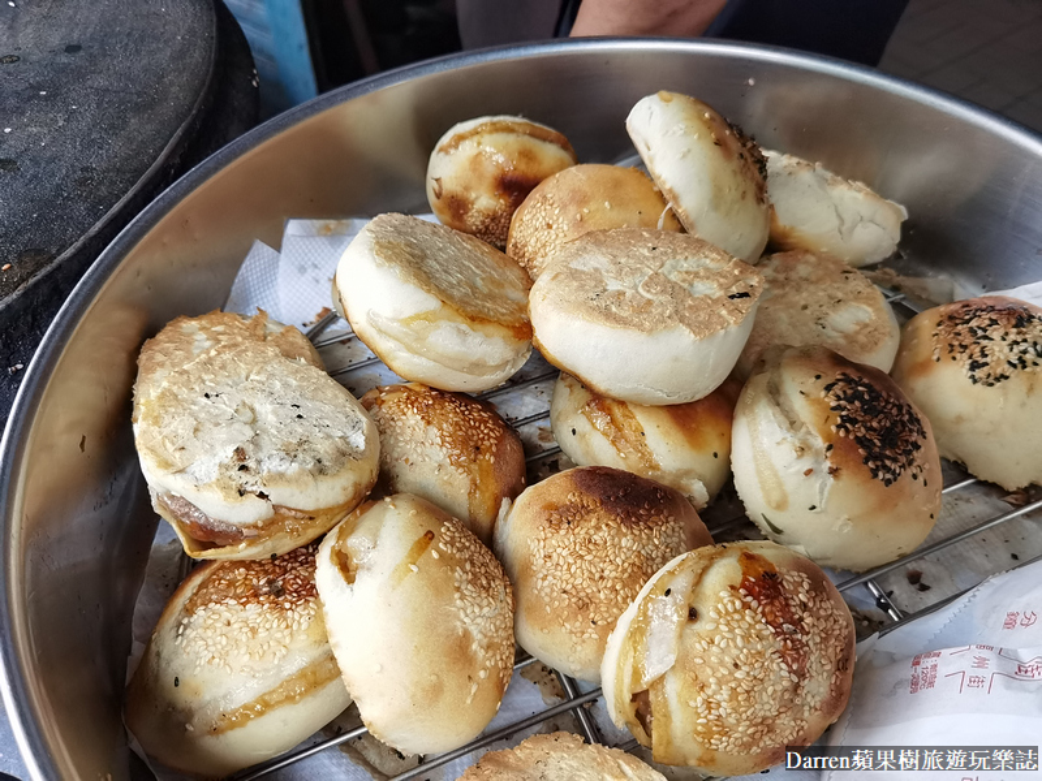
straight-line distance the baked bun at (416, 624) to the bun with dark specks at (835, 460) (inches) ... 6.1
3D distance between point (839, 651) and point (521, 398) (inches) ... 6.8
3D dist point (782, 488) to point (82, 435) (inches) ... 9.8
